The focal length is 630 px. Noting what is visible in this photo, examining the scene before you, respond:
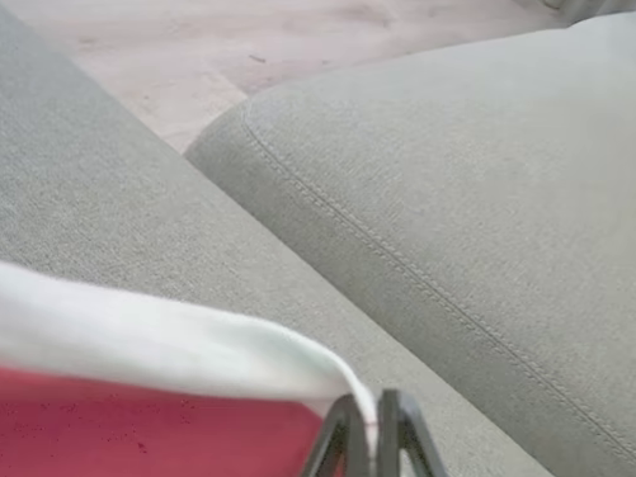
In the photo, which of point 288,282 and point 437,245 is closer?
point 288,282

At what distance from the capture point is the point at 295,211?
19.20 inches

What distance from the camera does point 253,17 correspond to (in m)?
1.633

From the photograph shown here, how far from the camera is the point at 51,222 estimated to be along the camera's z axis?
280 mm

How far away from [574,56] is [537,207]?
622 mm

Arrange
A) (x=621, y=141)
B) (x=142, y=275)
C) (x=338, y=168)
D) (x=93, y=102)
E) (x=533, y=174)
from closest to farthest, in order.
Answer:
(x=142, y=275), (x=93, y=102), (x=338, y=168), (x=533, y=174), (x=621, y=141)

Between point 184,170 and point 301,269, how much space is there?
0.287 ft

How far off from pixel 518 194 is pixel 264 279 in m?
0.312

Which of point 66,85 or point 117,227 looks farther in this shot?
point 66,85

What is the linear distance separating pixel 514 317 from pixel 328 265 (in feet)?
0.471

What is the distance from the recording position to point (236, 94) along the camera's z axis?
4.267 feet

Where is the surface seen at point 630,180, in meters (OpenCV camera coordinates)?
(0.349, -0.065, 0.699)

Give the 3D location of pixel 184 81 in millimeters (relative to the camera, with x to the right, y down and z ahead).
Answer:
(-245, -283, 1259)

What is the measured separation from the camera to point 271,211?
1.612ft

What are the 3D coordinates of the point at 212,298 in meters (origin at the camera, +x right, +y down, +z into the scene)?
(-0.048, 0.028, 0.287)

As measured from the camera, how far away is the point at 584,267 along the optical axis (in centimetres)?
51.1

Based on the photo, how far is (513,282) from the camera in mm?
468

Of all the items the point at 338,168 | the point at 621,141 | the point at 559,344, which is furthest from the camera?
the point at 621,141

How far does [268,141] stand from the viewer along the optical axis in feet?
1.679

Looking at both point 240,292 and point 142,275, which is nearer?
point 142,275

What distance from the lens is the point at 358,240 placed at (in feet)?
1.552

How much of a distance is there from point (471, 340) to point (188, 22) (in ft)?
3.943

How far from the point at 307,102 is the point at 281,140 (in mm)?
62
